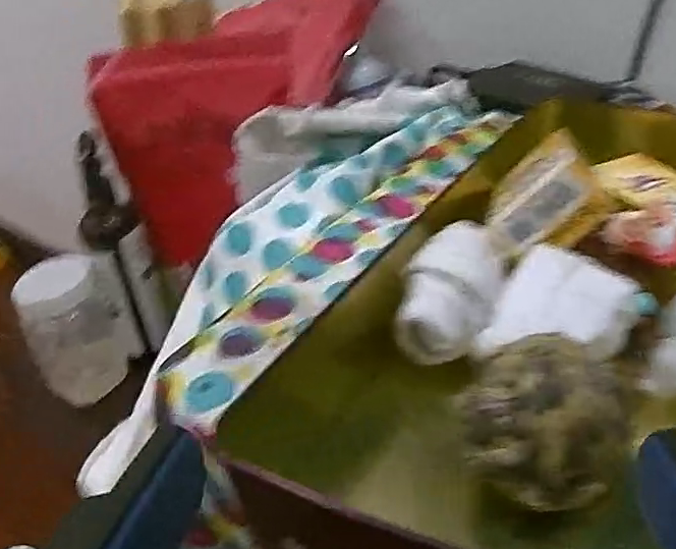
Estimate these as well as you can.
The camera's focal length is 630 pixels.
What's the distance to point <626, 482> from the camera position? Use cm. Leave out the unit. 19.3
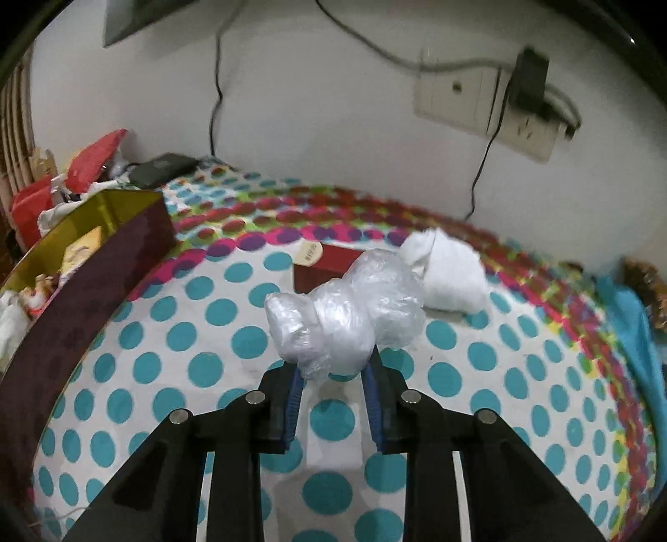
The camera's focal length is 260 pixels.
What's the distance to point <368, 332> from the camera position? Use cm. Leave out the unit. 10.2
